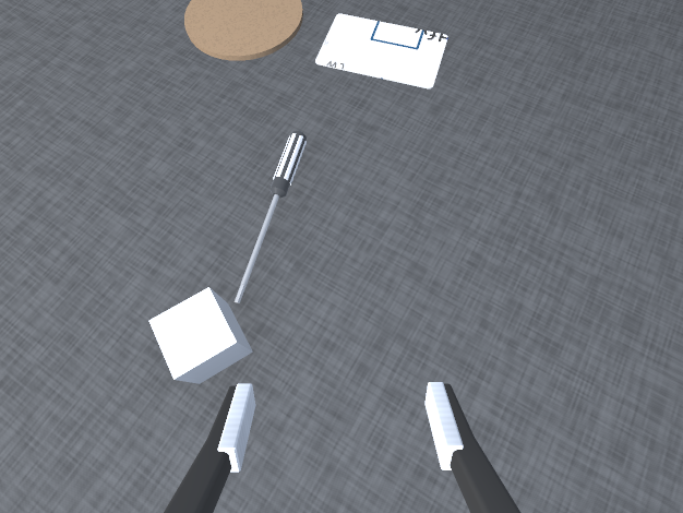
Q: Do you think the screwdriver near 278,192 or the coaster near 242,25 is closer to the camera?
A: The screwdriver.
Q: what is distance of point 279,20 to the camera
Roughly is fine. Don't use digits.
A: Twenty-eight centimetres.
Q: Which is nearer to the camera, would you say: the block near 200,337 or the card near 383,50?
A: The block.
Q: Say the depth of point 183,400. Roughly is fine. Don't use digits.
A: Nineteen centimetres.
